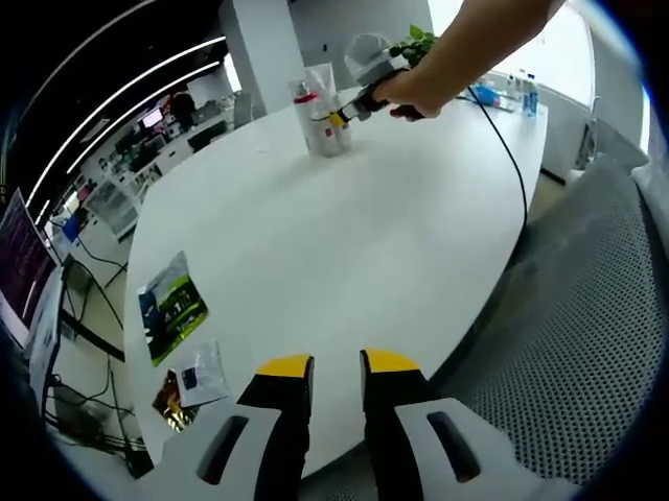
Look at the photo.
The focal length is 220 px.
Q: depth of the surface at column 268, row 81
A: About 82.0 in.
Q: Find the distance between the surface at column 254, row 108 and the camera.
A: About 94.5 in.
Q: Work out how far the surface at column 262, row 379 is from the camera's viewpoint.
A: About 3.0 in.
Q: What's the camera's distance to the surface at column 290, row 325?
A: About 7.5 in.
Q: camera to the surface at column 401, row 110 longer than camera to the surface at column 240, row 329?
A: Yes.
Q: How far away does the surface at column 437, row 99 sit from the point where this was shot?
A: About 8.3 in.
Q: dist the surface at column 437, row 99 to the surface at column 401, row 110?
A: About 3.1 in.
